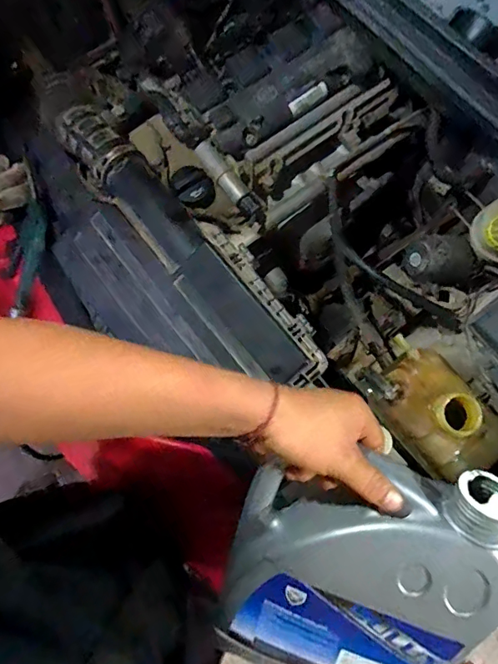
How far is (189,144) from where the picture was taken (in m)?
0.689

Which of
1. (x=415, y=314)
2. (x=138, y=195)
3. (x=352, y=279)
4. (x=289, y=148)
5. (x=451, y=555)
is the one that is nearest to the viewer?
(x=451, y=555)

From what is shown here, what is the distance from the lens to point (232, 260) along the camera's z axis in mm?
621

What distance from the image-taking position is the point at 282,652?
45.8 centimetres

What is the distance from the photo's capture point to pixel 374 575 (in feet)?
1.285

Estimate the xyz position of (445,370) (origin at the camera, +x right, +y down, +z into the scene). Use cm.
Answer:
(24.0, 4.5, 57.1)

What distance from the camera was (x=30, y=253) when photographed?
67.3 cm

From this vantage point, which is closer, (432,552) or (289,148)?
(432,552)

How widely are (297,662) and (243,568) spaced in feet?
0.348

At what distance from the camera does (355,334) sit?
94.3cm

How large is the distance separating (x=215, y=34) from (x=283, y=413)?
2.383 ft

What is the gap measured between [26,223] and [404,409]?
1.848 feet

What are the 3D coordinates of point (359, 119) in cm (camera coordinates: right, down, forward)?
(19.2, -36.9, 79.5)

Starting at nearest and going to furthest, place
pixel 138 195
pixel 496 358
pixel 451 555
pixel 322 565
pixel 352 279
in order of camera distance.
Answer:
pixel 451 555 < pixel 322 565 < pixel 496 358 < pixel 138 195 < pixel 352 279

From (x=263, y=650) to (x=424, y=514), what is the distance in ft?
0.718

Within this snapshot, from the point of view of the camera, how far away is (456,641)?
384 millimetres

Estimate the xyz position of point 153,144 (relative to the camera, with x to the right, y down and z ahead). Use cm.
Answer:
(-14.3, -28.4, 70.7)

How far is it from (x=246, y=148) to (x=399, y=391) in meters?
0.417

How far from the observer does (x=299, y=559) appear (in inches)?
16.21

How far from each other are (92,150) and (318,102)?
0.353 metres

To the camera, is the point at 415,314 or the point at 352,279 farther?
the point at 352,279

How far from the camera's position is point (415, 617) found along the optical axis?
0.385 m

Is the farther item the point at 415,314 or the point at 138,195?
the point at 415,314
